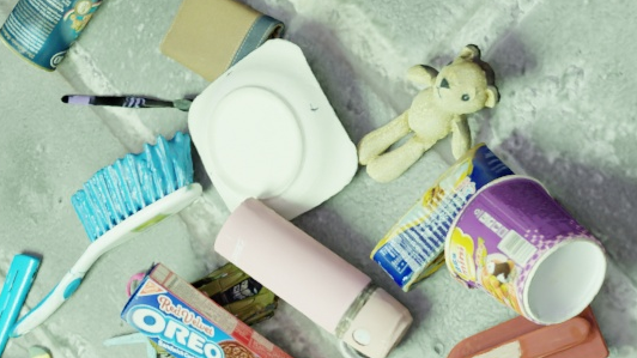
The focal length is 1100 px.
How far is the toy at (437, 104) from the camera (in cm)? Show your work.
Edges: (475, 44), (380, 182)
True size across the line of sight ~ 15.4 cm
Apparent size = sqrt((475 - 380)**2 + (182 - 44)**2) = 168 px
Depth = focal length * true size / apparent size = 1100 * 15.4 / 168 = 100.8 cm
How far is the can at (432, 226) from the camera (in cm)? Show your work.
Edges: (497, 157), (388, 274)
True size across the line of sight ~ 14.7 cm
Apparent size = sqrt((497 - 388)**2 + (274 - 157)**2) = 160 px
Depth = focal length * true size / apparent size = 1100 * 14.7 / 160 = 101.1 cm
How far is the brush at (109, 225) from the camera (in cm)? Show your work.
Edges: (10, 334), (199, 183)
True size across the line of sight ~ 26.6 cm
Apparent size = sqrt((199 - 10)**2 + (334 - 183)**2) = 242 px
Depth = focal length * true size / apparent size = 1100 * 26.6 / 242 = 120.9 cm
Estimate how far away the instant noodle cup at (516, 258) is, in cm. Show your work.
Edges: (463, 207), (593, 300)
True size across the line of sight ~ 13.6 cm
Apparent size = sqrt((593 - 463)**2 + (300 - 207)**2) = 160 px
Depth = focal length * true size / apparent size = 1100 * 13.6 / 160 = 93.5 cm
